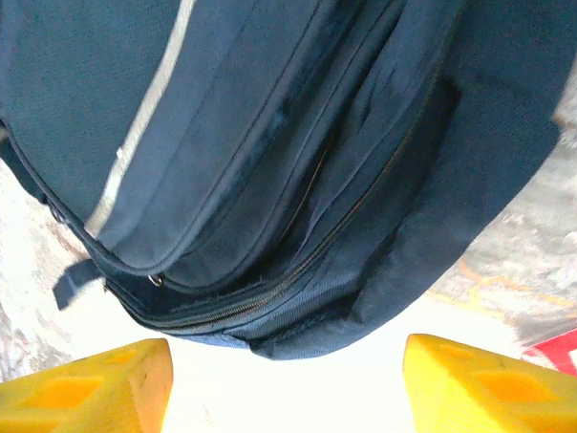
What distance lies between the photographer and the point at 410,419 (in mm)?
197

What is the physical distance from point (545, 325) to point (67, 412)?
0.178m

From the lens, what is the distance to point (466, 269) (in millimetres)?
174

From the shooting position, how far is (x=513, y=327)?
0.548 feet

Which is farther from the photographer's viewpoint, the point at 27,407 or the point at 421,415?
the point at 421,415

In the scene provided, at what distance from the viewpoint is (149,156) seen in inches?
6.90

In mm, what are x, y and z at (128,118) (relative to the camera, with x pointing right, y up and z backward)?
(-77, 47, -177)

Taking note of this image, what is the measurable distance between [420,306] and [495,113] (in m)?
0.101

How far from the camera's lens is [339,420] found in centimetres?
22.0

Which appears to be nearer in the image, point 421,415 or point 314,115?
point 421,415

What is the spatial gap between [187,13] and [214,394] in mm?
246

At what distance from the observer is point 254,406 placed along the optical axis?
0.831 ft

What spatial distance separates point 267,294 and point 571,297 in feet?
0.413

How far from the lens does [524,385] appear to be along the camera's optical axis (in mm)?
71

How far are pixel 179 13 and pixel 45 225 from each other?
31.3 cm

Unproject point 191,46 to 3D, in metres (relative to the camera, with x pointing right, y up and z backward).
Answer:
(-0.040, 0.070, -0.150)

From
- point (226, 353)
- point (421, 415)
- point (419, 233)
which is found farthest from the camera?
point (226, 353)

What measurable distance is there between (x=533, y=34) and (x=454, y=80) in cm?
3.6

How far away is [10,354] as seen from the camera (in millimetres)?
458

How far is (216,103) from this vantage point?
5.96 inches

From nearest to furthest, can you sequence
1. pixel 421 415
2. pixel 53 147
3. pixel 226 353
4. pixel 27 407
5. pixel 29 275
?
pixel 27 407
pixel 421 415
pixel 53 147
pixel 226 353
pixel 29 275

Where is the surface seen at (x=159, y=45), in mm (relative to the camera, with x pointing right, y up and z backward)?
(-56, 74, -160)
